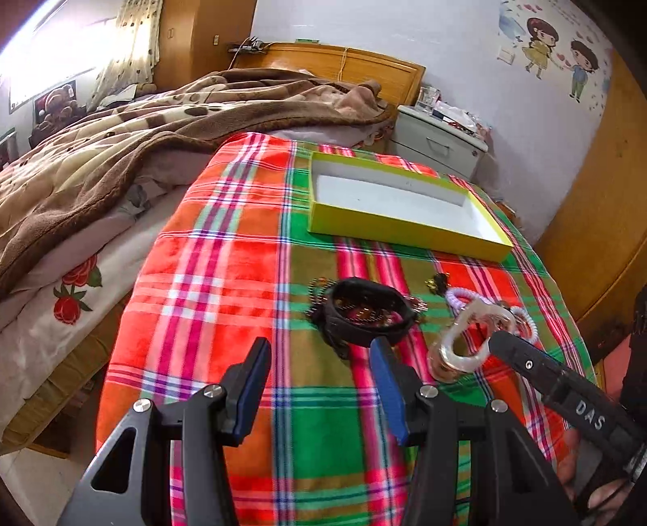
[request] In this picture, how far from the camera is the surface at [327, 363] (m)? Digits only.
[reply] 0.156
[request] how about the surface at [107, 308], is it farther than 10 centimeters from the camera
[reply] yes
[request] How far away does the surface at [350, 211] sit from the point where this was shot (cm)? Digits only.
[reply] 23.0
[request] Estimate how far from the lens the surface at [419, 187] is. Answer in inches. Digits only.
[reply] 14.7
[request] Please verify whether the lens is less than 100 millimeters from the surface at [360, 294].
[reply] no
